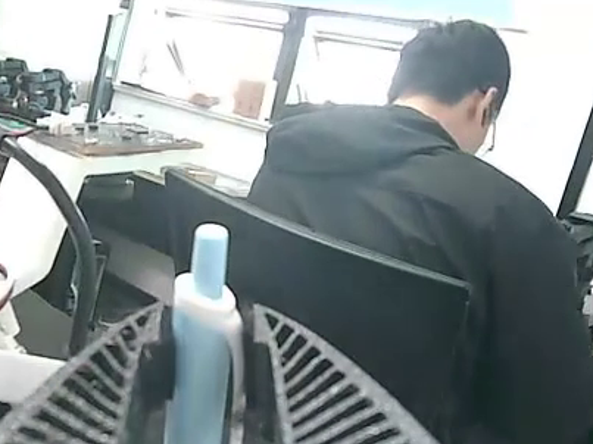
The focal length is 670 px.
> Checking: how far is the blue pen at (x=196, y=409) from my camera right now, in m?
about 0.13 m
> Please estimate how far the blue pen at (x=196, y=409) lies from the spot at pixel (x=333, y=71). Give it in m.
about 2.66 m
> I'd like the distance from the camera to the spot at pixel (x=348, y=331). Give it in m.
about 0.80 m
